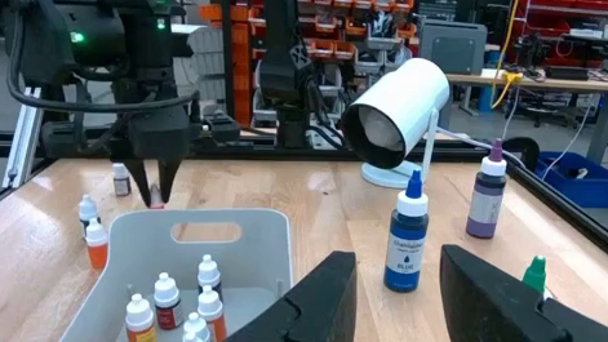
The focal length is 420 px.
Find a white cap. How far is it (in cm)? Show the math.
Pixel: (140, 314)
Opposite edges: (139, 294), (139, 331)
Size in pixels = 331 - 294 = 37 px
True size ~ 2.5 cm
Depth = focal length * true size / size in pixels = 420 * 2.5 / 37 = 28.4 cm
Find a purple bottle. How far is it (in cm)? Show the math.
Pixel: (489, 186)
Opposite edges: (478, 236), (499, 140)
Size in pixels = sqrt((499 - 478)**2 + (236 - 140)**2) = 98 px
True size ~ 11.0 cm
Depth = focal length * true size / size in pixels = 420 * 11.0 / 98 = 47.1 cm
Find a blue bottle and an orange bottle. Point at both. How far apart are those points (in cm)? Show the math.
Blue bottle: at (409, 217), depth ~ 35.5 cm
Orange bottle: at (96, 234), depth ~ 37.3 cm
Difference across the image ~ 27.9 cm
Depth difference = 37.3 - 35.5 = 1.8 cm
Total distance = sqrt(difference across the image**2 + depth difference**2) = sqrt(27.9**2 + 1.8**2) = 28.0 cm
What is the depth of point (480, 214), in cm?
47.0
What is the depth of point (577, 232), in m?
0.51
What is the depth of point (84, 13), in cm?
30.6
